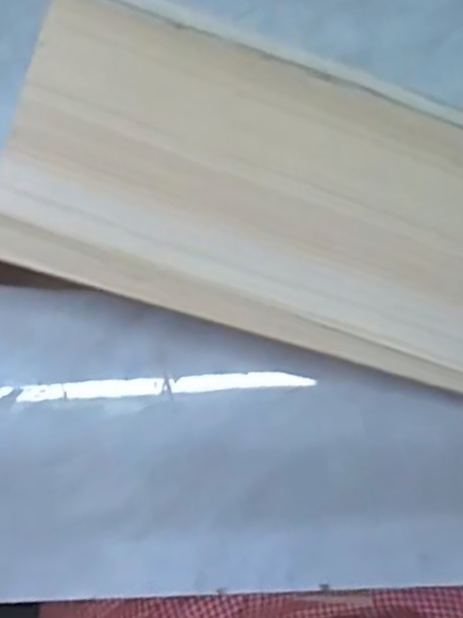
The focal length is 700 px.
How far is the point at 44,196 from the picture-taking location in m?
0.322

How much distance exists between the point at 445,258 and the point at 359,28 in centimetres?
18.3

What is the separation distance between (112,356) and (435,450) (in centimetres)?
18.9

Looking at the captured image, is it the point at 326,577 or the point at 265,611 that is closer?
the point at 326,577

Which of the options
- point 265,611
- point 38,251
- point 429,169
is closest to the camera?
point 38,251

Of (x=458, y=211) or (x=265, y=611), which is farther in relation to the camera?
(x=265, y=611)

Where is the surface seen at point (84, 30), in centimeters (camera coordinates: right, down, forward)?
(-7.3, -13.9, 33.3)

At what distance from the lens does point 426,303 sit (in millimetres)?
381

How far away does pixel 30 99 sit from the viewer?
1.052 ft

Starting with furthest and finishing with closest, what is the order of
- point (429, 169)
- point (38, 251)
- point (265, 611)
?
1. point (265, 611)
2. point (429, 169)
3. point (38, 251)

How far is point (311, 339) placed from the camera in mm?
364

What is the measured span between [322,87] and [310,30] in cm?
11.8

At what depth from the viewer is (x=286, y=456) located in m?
0.415

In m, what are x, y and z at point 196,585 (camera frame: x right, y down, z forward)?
(-0.020, 0.149, 0.401)

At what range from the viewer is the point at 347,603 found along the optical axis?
477 millimetres

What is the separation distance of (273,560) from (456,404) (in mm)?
133

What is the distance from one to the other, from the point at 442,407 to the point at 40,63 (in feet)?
0.941

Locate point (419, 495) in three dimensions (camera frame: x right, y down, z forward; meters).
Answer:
(0.101, 0.100, 0.410)

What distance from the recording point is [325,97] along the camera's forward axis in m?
0.370

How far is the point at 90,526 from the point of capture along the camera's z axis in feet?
1.294

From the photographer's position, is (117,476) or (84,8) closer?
(84,8)

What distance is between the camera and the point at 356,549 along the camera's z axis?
40.7 cm

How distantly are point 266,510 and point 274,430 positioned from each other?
1.70 inches
